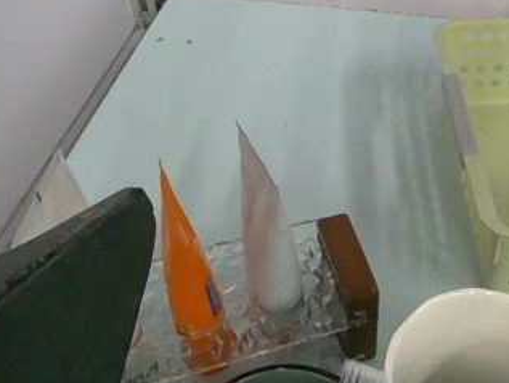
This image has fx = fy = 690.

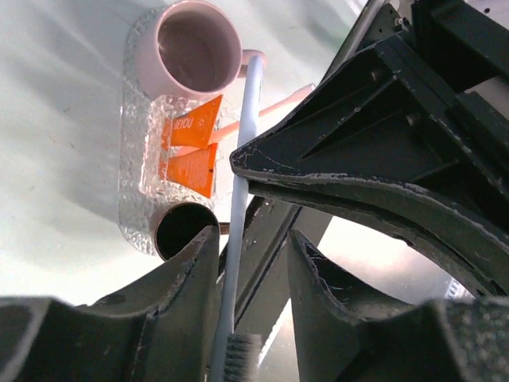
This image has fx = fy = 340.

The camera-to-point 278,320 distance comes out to 0.503 m.
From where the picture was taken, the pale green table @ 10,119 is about 0.342 m away.
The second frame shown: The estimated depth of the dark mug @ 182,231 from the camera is 0.397 m.
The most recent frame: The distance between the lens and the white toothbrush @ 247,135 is 0.168 m.
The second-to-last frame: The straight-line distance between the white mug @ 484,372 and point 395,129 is 0.284 m.
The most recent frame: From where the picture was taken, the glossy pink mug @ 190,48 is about 0.400 m away.
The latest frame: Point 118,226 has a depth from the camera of 0.397 m.
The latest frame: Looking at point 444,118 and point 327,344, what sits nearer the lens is point 327,344.
